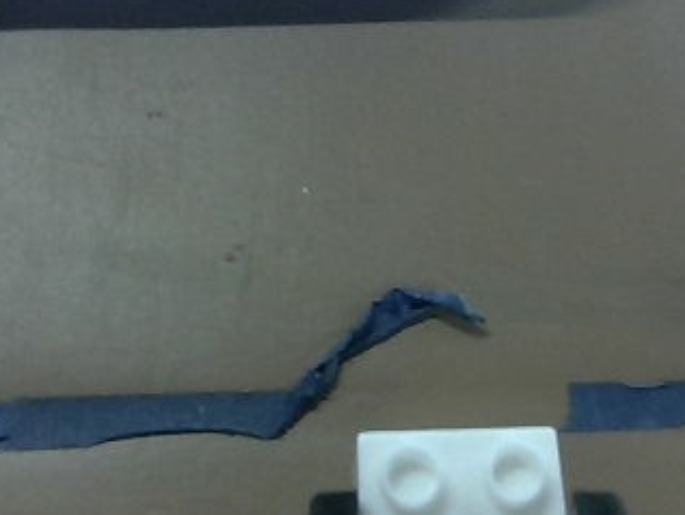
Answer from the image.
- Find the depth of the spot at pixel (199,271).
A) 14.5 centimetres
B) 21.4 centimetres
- B
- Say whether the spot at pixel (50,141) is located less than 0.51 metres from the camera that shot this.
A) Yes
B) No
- A
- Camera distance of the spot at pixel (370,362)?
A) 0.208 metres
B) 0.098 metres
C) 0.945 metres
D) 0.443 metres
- A
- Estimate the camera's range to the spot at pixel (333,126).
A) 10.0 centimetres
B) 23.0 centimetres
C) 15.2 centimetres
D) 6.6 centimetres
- B
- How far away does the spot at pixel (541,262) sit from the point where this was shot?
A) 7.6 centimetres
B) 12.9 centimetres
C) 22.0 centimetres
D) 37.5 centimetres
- C
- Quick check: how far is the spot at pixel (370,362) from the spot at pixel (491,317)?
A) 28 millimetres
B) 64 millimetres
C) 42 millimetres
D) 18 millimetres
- A
